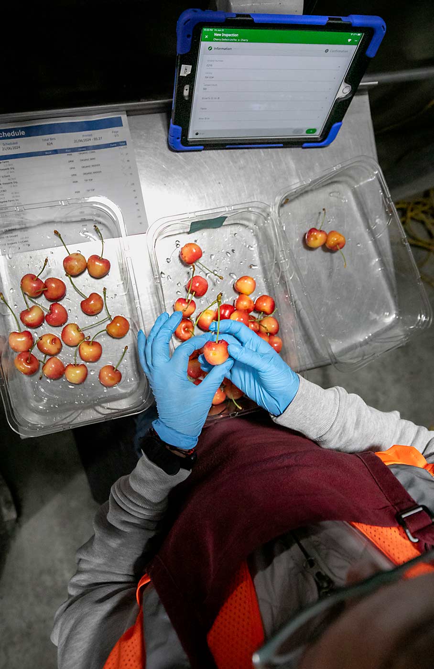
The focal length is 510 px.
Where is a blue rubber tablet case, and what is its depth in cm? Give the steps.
Pixel: (266, 78)
Edges: (174, 98), (375, 51)
Apparent size = sqrt((375 - 174)^2 + (98 - 51)^2) = 206 px
Actual size ≈ 22.9 cm
Depth = focal length * actual size / apparent size = 510 * 22.9 / 206 = 56.7 cm
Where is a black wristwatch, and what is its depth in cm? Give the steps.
Pixel: (167, 454)
Edges: (142, 441), (192, 467)
Apparent size = sqrt((192 - 142)^2 + (467 - 441)^2) = 56 px
Actual size ≈ 6.3 cm
Depth = focal length * actual size / apparent size = 510 * 6.3 / 56 = 57.4 cm
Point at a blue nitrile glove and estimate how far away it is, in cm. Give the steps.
Pixel: (175, 382)
Edges: (163, 314), (191, 447)
Apparent size = sqrt((191 - 163)^2 + (447 - 314)^2) = 136 px
Actual size ≈ 15.9 cm
Depth = focal length * actual size / apparent size = 510 * 15.9 / 136 = 59.6 cm
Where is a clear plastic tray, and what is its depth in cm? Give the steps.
Pixel: (232, 259)
Edges: (184, 215), (300, 367)
Apparent size = sqrt((300 - 184)^2 + (367 - 215)^2) = 191 px
Actual size ≈ 26.2 cm
Depth = focal length * actual size / apparent size = 510 * 26.2 / 191 = 70.0 cm
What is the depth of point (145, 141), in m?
0.681
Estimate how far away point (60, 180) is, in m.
0.662
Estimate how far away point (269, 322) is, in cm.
68.2
